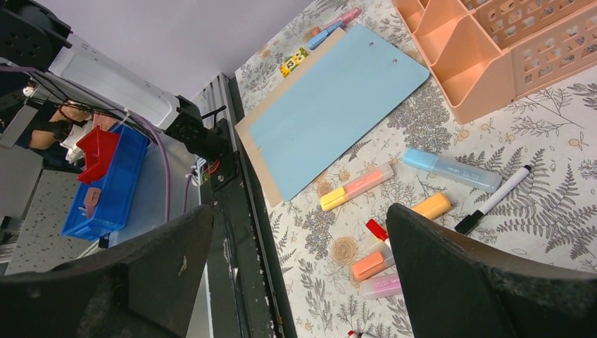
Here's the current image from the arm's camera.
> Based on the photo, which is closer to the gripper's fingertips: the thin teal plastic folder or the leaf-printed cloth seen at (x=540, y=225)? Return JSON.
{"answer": "leaf-printed cloth"}
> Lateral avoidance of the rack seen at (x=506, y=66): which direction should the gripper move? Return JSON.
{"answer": "left"}
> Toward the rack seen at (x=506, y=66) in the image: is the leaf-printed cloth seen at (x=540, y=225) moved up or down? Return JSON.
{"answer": "up"}
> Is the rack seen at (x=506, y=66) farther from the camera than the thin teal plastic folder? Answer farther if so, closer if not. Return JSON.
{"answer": "closer"}
